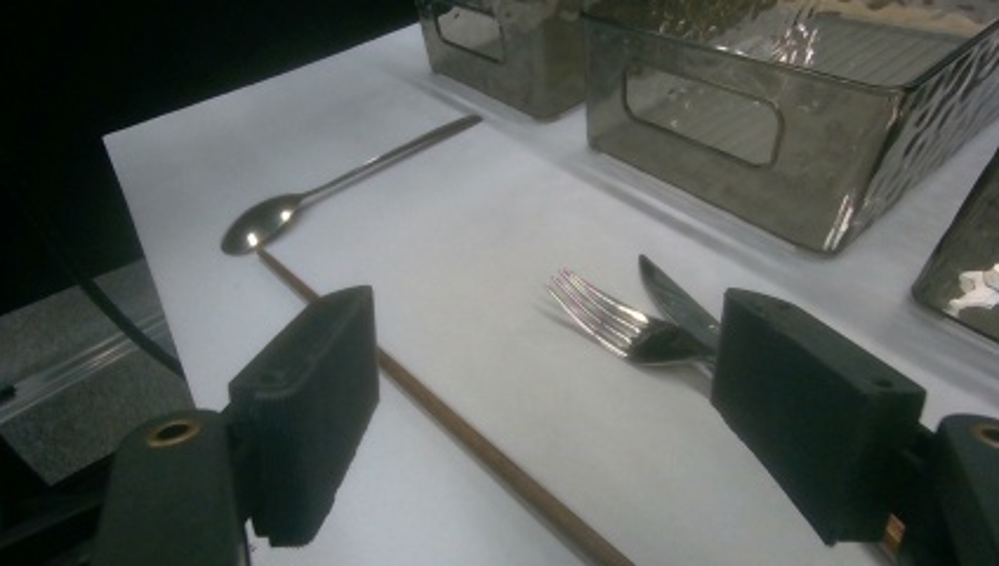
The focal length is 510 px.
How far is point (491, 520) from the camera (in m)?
0.16
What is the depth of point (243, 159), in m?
0.36
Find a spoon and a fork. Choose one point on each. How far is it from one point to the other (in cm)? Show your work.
Spoon: pixel (262, 222), depth ≈ 29.2 cm
Fork: pixel (651, 340), depth ≈ 19.9 cm
Difference in the image plane ≈ 20.3 cm
Depth difference = 29.2 - 19.9 = 9.3 cm
Total distance = sqrt(difference in the image plane^2 + depth difference^2) = sqrt(20.3^2 + 9.3^2) = 22.3 cm
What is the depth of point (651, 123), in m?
0.26
